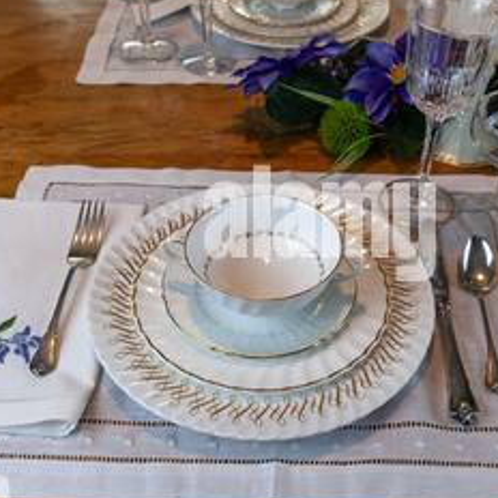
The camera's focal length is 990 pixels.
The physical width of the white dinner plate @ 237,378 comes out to 24.1 cm.
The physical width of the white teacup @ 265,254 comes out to 9.4 cm.
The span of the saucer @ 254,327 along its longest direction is 13.4 cm.
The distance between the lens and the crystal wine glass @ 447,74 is 84.8 cm.
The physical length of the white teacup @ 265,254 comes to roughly 13.8 cm.
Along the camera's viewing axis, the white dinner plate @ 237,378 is 69.9 cm out.
